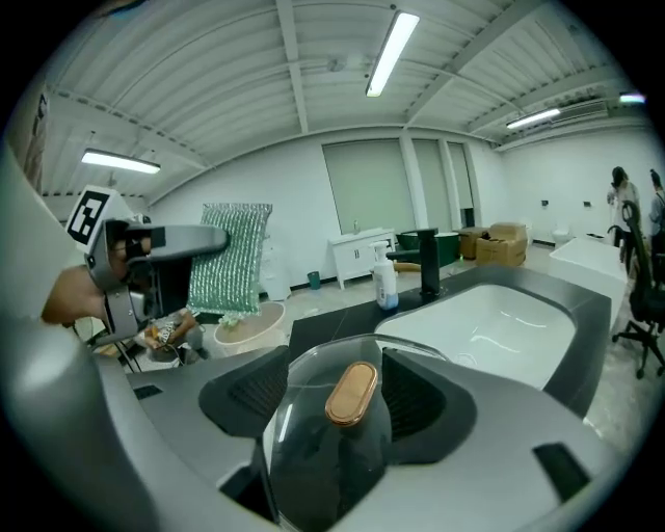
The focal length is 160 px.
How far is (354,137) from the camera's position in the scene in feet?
7.604

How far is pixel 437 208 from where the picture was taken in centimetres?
282.1

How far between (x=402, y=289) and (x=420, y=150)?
290.1 centimetres

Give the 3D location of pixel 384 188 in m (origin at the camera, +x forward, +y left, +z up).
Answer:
(2.671, -0.978, 1.568)

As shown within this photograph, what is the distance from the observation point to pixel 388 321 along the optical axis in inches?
13.62

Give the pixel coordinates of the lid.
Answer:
(313, 447)

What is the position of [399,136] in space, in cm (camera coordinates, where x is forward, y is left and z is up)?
(234.7, -128.9, 262.3)

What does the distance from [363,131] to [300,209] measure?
6.220 feet

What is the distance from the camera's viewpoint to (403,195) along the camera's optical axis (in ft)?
8.935

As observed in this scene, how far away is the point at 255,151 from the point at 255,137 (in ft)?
0.838

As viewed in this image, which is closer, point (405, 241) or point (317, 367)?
point (317, 367)

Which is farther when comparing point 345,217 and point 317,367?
point 345,217

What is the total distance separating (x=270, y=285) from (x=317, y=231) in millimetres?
1225

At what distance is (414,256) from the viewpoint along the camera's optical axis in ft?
1.298

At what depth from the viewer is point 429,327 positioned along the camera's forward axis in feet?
1.017

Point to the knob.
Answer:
(350, 392)

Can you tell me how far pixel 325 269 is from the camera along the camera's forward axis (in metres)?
2.861

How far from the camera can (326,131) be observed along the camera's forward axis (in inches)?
84.04

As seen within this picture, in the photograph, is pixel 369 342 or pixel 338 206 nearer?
pixel 369 342
